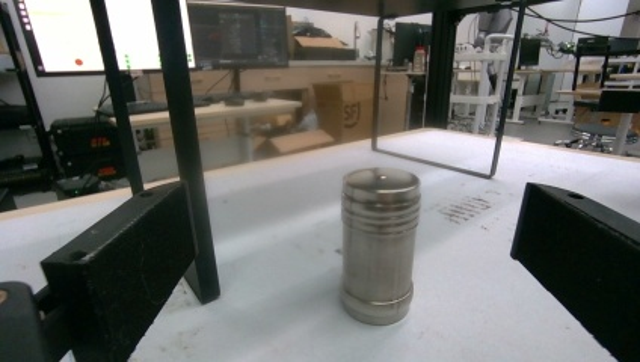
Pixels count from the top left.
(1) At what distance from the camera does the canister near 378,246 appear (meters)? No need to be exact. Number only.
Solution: 0.16
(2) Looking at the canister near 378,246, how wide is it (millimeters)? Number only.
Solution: 38
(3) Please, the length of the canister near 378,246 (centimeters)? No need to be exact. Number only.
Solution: 9
